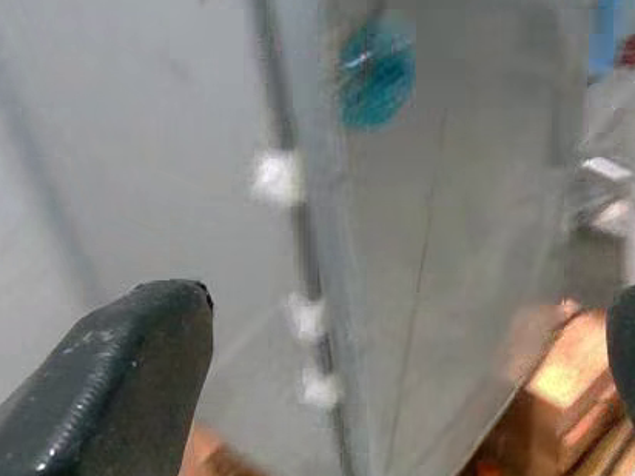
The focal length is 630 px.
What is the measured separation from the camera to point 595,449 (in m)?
0.884

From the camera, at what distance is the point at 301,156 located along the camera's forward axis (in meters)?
0.402

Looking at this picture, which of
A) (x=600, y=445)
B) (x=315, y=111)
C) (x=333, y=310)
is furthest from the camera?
(x=600, y=445)

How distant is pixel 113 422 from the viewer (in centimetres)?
6.6

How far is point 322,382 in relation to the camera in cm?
52.5

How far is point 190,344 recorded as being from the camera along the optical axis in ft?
0.301

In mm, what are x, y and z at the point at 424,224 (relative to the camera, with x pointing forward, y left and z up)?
(491, -84, 11)

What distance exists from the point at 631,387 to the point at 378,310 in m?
0.388

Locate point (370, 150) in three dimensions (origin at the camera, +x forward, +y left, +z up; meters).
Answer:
(0.414, -0.035, 0.057)

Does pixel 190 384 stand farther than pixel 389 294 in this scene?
No

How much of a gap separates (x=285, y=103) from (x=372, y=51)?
0.202 feet

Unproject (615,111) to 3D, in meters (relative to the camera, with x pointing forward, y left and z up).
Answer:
(0.833, -0.404, 0.172)

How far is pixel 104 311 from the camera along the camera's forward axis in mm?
84

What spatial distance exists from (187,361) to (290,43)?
30.1 cm

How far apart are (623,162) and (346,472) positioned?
576 millimetres

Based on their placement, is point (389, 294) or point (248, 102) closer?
point (248, 102)

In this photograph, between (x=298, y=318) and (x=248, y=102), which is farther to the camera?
(x=298, y=318)

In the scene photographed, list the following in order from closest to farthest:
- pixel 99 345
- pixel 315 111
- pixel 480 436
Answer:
pixel 99 345
pixel 315 111
pixel 480 436

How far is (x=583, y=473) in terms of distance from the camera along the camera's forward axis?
858 millimetres

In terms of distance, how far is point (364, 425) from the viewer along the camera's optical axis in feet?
1.733

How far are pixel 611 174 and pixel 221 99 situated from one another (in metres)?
0.659

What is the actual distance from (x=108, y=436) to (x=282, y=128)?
345 millimetres

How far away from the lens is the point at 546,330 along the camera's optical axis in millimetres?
836
